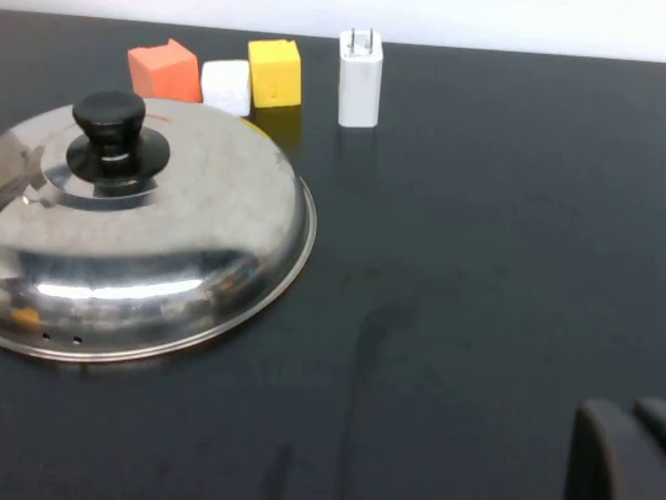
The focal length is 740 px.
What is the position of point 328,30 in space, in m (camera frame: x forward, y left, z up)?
(0.663, 0.004, 0.197)

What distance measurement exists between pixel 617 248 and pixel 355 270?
0.153 metres

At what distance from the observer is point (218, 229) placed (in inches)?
14.01

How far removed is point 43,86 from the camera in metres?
0.534

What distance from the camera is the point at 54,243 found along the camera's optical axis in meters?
0.334

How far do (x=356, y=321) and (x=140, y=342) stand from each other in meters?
0.104

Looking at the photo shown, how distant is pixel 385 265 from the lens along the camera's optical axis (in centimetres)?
40.1

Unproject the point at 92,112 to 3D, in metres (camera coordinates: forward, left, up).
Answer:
(0.358, 0.116, 0.067)

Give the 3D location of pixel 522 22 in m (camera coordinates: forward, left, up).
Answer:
(0.635, -0.161, 0.194)

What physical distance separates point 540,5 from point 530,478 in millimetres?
446

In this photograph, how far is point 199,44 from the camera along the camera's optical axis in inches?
24.49

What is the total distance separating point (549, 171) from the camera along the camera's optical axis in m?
0.484

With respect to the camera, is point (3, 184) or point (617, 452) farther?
point (3, 184)

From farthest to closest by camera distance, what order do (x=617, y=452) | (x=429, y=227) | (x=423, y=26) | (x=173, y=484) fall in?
(x=423, y=26)
(x=429, y=227)
(x=173, y=484)
(x=617, y=452)

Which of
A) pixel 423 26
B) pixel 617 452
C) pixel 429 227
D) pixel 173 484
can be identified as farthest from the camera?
pixel 423 26

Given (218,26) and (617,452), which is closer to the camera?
(617,452)

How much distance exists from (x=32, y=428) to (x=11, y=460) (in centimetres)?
1.6

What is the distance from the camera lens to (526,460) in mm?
314

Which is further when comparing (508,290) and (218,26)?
(218,26)

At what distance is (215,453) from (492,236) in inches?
8.19

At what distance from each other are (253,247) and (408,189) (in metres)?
0.136

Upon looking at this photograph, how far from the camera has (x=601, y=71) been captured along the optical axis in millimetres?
601

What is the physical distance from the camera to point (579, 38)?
63.8 cm
